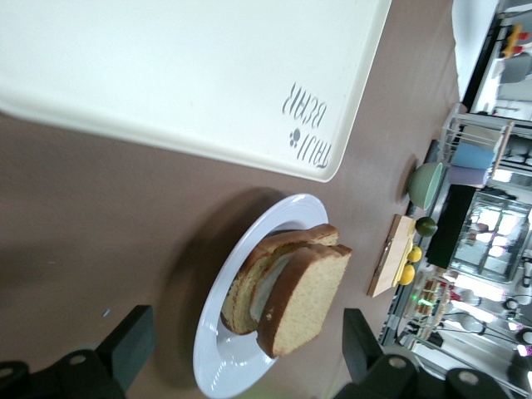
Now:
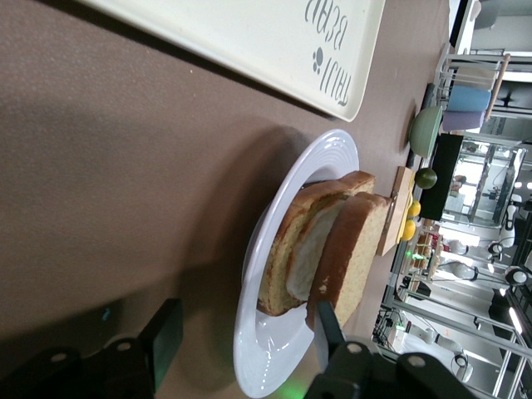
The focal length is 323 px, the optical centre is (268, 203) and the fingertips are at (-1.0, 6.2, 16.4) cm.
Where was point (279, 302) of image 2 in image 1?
[243, 323]
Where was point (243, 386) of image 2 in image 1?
[198, 384]
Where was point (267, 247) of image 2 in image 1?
[228, 279]
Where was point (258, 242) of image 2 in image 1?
[219, 275]
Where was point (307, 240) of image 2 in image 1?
[269, 277]
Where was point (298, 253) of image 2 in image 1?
[260, 287]
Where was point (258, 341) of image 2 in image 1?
[219, 352]
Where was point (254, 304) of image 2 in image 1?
[214, 321]
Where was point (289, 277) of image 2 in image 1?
[252, 304]
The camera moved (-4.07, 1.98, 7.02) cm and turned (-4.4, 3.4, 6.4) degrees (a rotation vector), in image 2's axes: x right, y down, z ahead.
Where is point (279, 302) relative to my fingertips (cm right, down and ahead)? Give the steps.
Match in image 1: (243, 323)
Lens distortion: small
Corrected for the turn = (243, 323) rotated by (4.4, -3.4, -6.4) degrees = (236, 299)
Disparity in x = 236 - 279 = -43 px
Pixels from centre = 236 - 268 = -32 px
Depth = (focal length × move right - pixels from centre × move ahead) / disparity = (323 × (-4.07) - (-32) × 7.02) / (-43) = (-1314.61 - (-224.64)) / (-43) = -1089.97 / (-43) = 25.3 cm
Right of the camera = (x - centre x) × depth / focal length = (279 - 268) × 25.3 / 323 = 0.9 cm
Down from the camera = (y - centre y) × depth / focal length = (302 - 203) × 25.3 / 323 = 7.8 cm
From the fingertips = (right, down, depth) - fingertips = (0.9, 7.8, 25.3) - (-1.0, 6.2, 16.4) = (1.9, 1.6, 8.9) cm
Would closing now pinch that exact spot? no
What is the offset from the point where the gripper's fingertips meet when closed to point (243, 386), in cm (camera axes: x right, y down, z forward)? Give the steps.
Match in image 1: (198, 384)
Lens distortion: small
Corrected for the turn = (198, 384) rotated by (4.4, -3.4, -6.4) degrees = (200, 362)
Disparity in x = 200 - 243 = -43 px
Pixels from centre = 200 - 268 = -68 px
Depth = (focal length × move right - pixels from centre × move ahead) / disparity = (323 × (-4.07) - (-68) × 7.02) / (-43) = (-1314.61 - (-477.36)) / (-43) = -837.25 / (-43) = 19.5 cm
Right of the camera = (x - centre x) × depth / focal length = (243 - 268) × 19.5 / 323 = -1.5 cm
Down from the camera = (y - centre y) × depth / focal length = (386 - 203) × 19.5 / 323 = 11.0 cm
From the fingertips = (right, down, depth) - fingertips = (-1.5, 11.0, 19.5) - (-1.0, 6.2, 16.4) = (-0.5, 4.8, 3.1) cm
Would closing now pinch that exact spot? no
